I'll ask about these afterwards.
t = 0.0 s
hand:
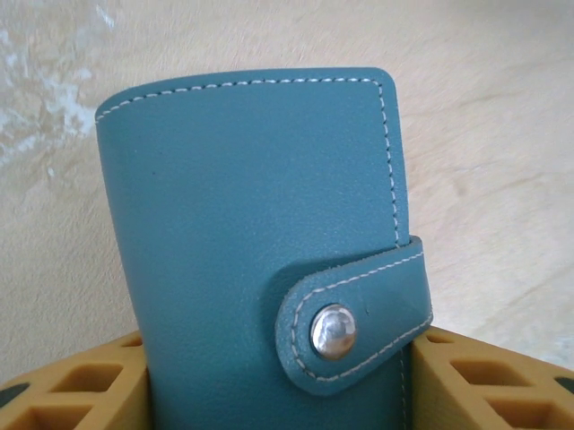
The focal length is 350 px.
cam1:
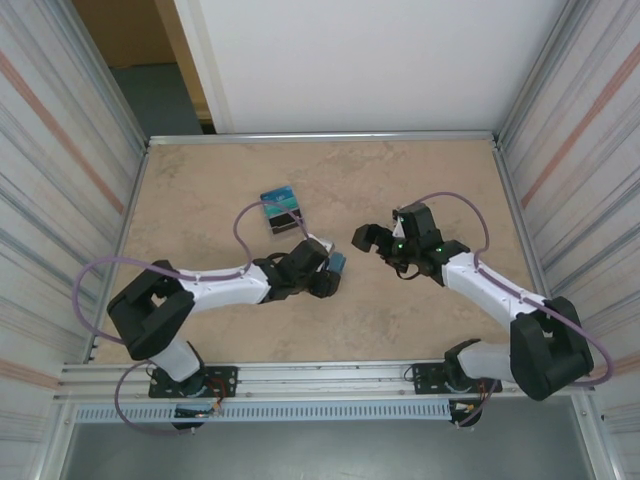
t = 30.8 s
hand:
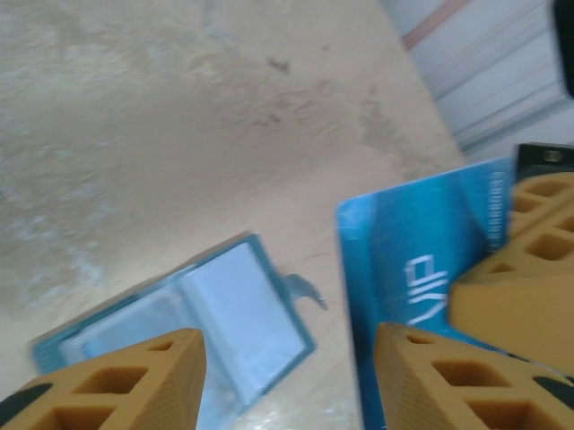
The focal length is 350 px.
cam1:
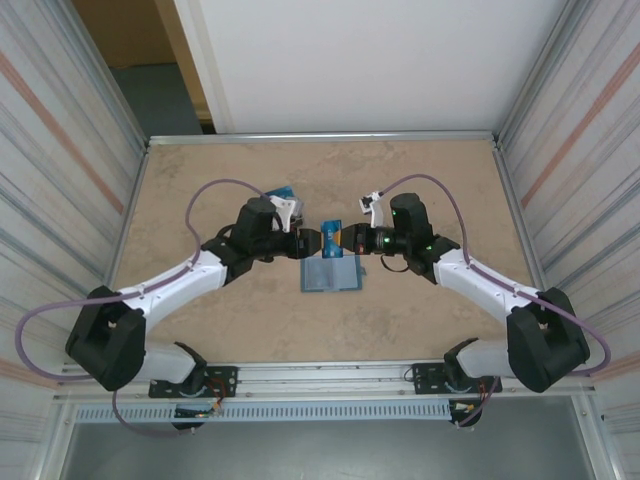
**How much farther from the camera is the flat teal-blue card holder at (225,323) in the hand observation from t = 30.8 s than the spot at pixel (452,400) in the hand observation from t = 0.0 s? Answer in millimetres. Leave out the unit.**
180

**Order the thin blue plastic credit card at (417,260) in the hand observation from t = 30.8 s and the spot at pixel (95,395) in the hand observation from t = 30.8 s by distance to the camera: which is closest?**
spot at pixel (95,395) in the hand observation from t = 30.8 s

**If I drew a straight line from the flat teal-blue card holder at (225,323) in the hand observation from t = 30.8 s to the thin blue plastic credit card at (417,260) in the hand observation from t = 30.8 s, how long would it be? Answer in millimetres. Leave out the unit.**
179

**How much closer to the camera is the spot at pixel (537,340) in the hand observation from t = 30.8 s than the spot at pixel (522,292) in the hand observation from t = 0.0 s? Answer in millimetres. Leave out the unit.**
66

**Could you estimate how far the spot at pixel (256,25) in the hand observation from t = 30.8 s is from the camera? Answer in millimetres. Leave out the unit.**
378

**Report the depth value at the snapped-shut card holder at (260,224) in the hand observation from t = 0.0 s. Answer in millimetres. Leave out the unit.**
65

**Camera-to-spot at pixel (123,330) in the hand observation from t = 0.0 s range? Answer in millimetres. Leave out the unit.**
122

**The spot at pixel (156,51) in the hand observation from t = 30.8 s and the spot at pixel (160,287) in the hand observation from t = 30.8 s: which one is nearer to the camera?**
spot at pixel (160,287) in the hand observation from t = 30.8 s

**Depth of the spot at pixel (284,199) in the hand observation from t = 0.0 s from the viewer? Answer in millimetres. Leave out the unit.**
66

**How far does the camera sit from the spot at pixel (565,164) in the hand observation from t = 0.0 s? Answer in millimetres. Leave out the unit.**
174

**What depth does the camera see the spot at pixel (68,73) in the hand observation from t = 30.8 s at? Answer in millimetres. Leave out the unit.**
242

